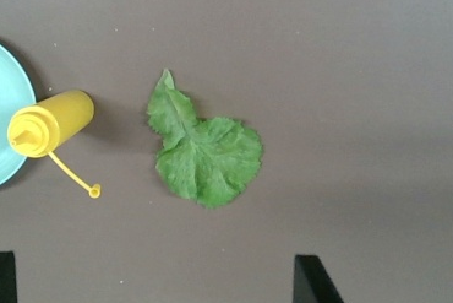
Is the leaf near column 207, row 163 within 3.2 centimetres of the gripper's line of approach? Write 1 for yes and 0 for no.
0
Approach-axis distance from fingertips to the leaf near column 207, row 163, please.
Around 38.9 centimetres.
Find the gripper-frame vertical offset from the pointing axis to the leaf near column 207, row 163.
6.9 centimetres down.
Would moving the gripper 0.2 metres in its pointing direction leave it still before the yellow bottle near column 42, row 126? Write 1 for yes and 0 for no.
1
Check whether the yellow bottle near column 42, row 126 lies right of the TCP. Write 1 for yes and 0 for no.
0
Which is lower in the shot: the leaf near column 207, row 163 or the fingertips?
The fingertips.
